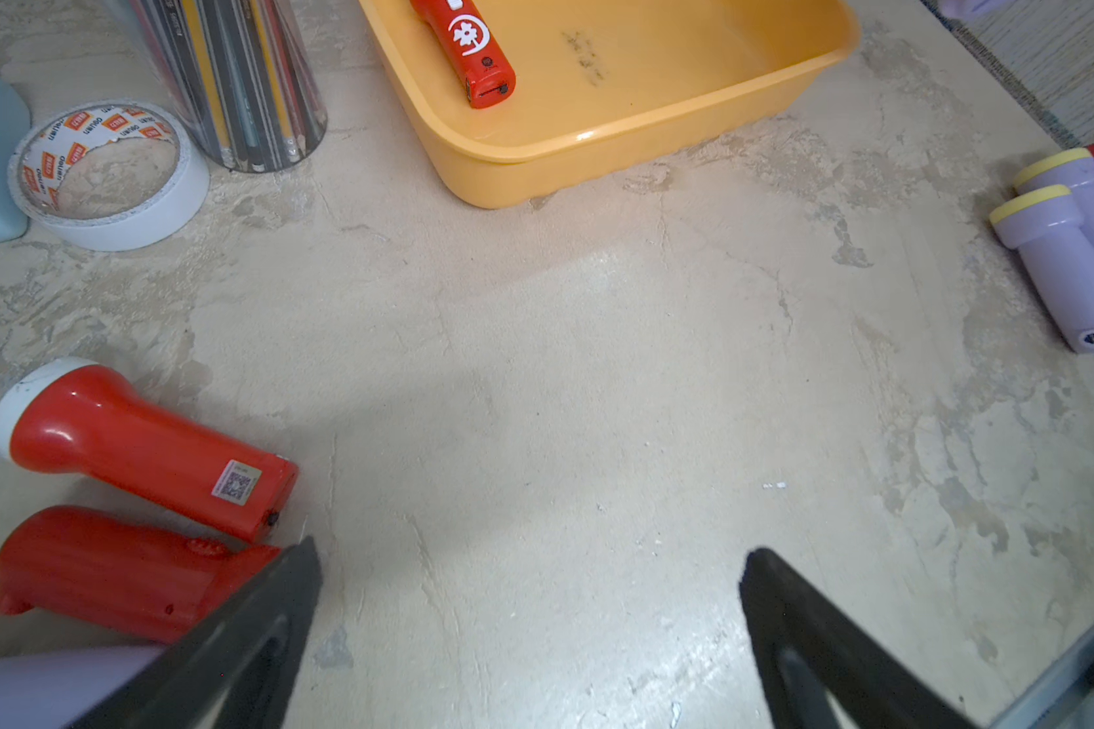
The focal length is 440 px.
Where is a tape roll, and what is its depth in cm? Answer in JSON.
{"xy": [97, 124], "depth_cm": 27.8}
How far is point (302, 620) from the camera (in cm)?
8.8
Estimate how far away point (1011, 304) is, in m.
0.35
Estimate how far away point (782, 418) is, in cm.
28.3
